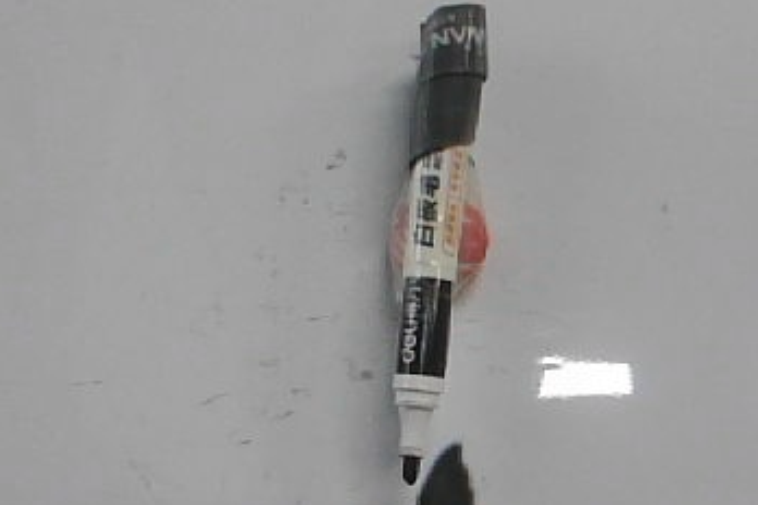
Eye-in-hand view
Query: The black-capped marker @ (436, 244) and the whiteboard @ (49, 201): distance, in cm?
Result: 12.7 cm
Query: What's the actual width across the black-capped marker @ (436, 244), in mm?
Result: 16 mm
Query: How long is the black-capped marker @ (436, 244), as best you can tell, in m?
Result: 0.138 m
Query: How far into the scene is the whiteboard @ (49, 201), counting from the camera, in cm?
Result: 33.8 cm
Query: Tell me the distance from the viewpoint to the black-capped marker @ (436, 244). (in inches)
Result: 11.9 in
